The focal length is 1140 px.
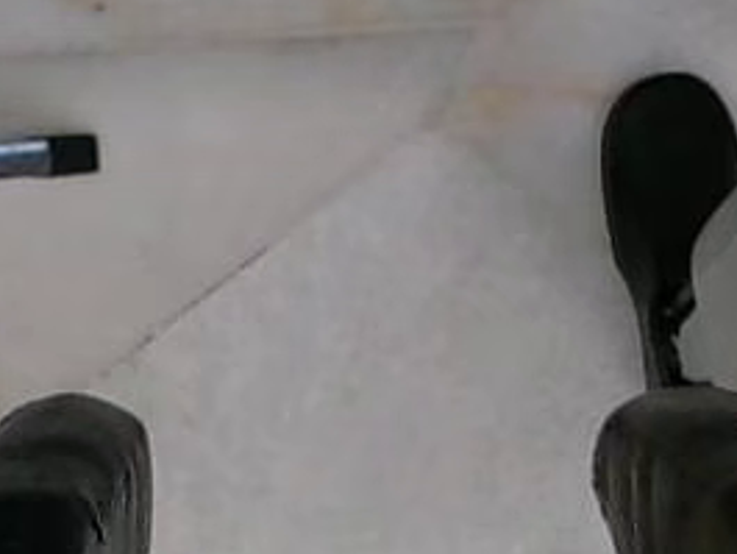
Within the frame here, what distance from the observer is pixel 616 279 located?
63.5cm

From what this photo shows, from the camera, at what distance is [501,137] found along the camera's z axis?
62.9 cm

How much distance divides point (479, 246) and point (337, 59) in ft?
0.423

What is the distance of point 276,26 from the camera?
628mm

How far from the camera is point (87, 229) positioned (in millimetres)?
651

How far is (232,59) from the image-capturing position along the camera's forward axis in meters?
0.632

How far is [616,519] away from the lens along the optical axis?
109 mm

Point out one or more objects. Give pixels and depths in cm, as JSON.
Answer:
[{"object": "marble floor", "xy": [318, 452], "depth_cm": 66.2}]

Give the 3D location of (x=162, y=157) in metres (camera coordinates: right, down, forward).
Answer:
(-0.117, -0.068, 0.642)

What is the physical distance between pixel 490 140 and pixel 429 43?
62 mm

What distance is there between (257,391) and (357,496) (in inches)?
3.41

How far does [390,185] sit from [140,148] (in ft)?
0.471

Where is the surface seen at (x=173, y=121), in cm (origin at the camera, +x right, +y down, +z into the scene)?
(-11.0, -8.8, 63.9)

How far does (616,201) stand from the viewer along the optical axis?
609 millimetres

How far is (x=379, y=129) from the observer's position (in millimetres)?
632
